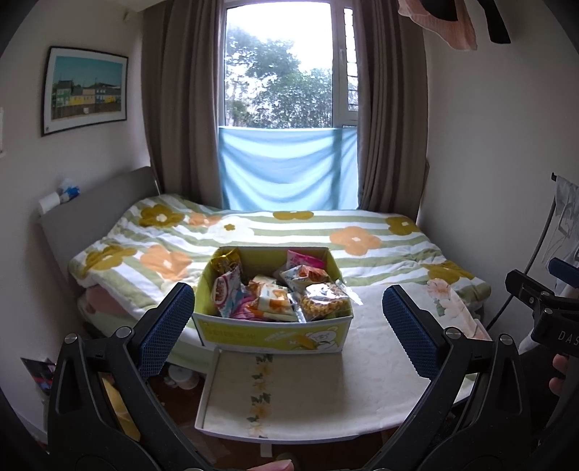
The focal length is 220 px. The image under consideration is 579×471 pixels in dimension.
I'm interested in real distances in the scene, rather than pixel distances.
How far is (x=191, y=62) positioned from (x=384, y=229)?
1.804 meters

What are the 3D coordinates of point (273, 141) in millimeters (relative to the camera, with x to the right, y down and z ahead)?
(-110, -615, 1598)

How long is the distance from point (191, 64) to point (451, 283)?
2.030 metres

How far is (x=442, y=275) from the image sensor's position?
816 millimetres

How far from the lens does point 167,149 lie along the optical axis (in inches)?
56.58

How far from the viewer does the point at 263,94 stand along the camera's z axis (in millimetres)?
1519

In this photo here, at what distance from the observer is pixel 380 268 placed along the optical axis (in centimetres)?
98.8

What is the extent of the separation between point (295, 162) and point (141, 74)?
1.496 m

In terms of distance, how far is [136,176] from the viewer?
1296mm

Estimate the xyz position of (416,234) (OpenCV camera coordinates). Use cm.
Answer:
(81.5, 7.4, 125.3)

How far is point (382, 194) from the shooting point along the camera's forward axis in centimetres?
158.5

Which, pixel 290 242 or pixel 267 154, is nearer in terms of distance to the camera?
pixel 290 242

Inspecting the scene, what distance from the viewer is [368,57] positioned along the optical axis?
1.197m

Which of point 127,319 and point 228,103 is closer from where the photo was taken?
point 127,319

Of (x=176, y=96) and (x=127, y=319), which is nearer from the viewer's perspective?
(x=127, y=319)

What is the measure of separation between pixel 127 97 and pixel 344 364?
197.0cm

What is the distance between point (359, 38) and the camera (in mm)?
1136
